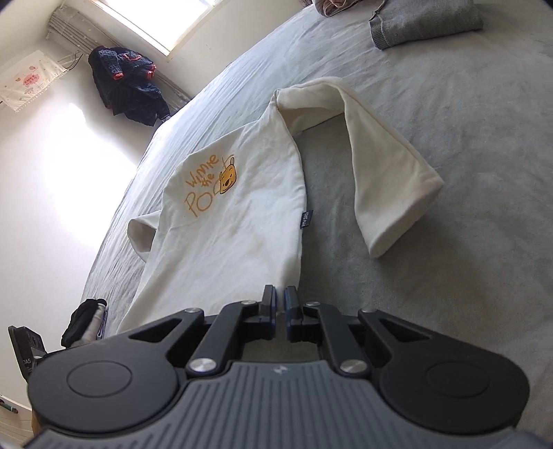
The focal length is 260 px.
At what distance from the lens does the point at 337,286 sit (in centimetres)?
20.2

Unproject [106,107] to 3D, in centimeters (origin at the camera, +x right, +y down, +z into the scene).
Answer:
(-182.3, -128.2, 203.9)

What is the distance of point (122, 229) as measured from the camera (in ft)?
3.12

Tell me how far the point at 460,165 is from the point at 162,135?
1778mm

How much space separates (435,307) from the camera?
0.14 m

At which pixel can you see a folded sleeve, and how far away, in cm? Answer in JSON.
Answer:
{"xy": [384, 172], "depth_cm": 15.7}

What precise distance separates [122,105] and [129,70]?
369 mm

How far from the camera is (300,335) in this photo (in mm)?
93

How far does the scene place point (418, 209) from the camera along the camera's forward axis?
0.458 feet

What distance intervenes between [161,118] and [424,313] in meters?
2.74

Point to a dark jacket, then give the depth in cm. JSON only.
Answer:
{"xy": [127, 86], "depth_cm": 191.9}

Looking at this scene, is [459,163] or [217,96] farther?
[217,96]

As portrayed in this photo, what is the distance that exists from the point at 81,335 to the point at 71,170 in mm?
1858

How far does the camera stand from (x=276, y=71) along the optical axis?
0.62m

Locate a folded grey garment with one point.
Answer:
(425,20)

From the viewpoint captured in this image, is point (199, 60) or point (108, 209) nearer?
point (108, 209)

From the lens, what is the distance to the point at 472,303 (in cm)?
12.4

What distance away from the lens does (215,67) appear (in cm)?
224.1

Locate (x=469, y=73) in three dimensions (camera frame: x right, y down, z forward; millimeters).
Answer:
(224, -184, 196)

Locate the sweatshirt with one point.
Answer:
(227, 221)
